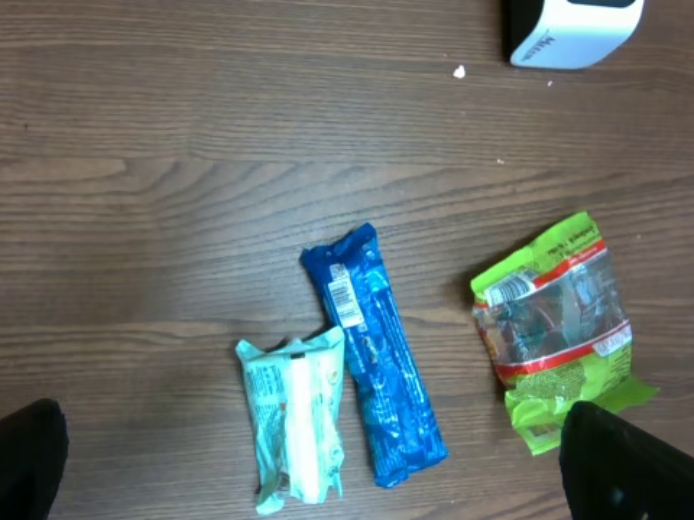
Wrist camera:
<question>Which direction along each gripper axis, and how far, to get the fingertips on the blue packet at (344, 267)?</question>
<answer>right 2.9 cm, down 8.7 cm and forward 24.4 cm</answer>
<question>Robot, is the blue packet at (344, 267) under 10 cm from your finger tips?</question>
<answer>no</answer>
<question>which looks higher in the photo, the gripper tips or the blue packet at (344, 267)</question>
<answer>the blue packet at (344, 267)</answer>
